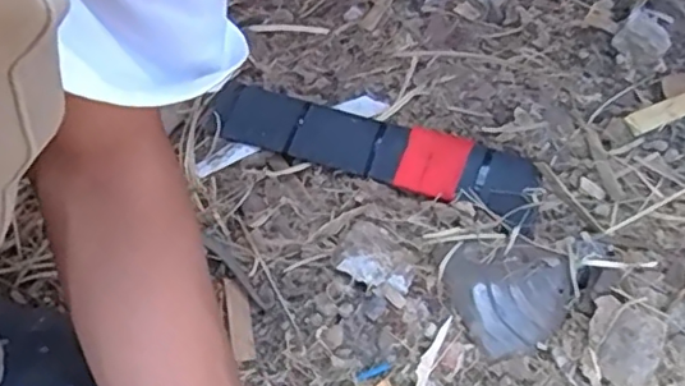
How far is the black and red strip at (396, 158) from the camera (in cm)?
60.7
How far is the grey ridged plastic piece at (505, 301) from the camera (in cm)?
50.3
